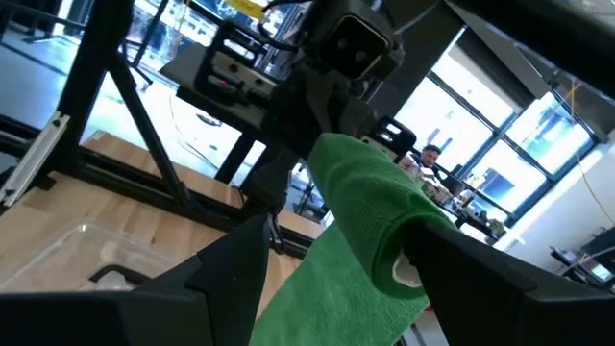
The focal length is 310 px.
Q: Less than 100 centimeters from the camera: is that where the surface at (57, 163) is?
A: yes
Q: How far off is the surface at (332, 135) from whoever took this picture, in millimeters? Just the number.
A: 168
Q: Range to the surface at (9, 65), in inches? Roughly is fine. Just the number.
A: 75
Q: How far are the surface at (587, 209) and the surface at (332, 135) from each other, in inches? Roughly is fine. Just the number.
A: 174
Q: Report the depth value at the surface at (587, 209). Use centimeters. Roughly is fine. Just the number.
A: 339
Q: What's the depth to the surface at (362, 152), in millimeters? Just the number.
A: 141
